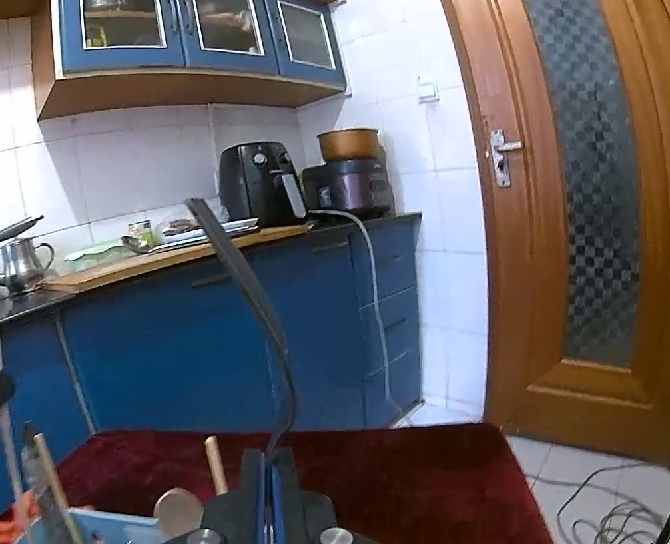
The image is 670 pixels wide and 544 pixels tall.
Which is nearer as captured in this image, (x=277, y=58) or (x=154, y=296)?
(x=154, y=296)

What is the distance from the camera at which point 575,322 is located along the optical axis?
1151 millimetres

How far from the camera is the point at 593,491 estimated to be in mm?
960

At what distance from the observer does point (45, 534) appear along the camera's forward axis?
0.585 ft

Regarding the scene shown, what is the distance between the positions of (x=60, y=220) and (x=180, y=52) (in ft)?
2.01

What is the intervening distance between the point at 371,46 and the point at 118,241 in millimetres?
1183

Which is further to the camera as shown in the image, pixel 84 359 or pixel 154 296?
pixel 154 296

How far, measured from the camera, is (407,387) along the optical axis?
1.56m

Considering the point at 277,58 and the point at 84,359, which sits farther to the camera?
the point at 277,58

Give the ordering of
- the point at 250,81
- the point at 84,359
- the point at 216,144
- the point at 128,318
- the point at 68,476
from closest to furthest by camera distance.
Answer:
the point at 68,476 < the point at 84,359 < the point at 128,318 < the point at 250,81 < the point at 216,144

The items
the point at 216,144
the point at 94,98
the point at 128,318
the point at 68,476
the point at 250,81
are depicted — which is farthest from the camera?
the point at 216,144

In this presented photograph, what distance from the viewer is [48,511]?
18.5cm

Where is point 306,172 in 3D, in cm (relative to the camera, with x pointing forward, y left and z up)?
(146.2, 9.5, 36.6)

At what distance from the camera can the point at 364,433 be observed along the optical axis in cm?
45.7

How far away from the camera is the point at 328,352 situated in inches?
46.74

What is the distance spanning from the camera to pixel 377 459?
0.40 m

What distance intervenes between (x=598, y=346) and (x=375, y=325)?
2.525 feet

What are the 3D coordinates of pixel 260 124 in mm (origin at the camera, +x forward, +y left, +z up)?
(1603, 283, 619)

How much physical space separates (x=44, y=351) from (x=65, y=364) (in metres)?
0.05

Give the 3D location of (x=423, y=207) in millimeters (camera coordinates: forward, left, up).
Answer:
(1501, -335, 248)

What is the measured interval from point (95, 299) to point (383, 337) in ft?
3.21

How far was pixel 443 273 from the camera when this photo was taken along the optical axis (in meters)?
1.51

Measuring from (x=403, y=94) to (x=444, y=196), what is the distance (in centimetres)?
41.2
